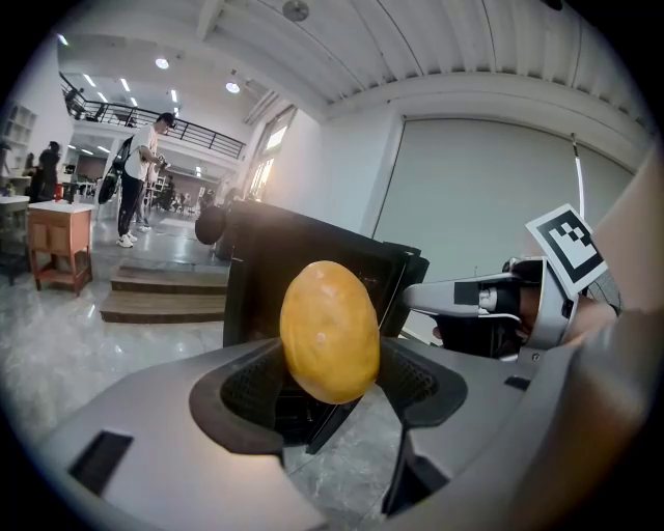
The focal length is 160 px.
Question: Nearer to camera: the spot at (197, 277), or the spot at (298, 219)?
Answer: The spot at (298, 219).

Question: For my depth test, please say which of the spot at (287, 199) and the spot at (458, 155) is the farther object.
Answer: The spot at (287, 199).

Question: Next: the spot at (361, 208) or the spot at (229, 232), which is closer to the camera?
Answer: The spot at (361, 208).

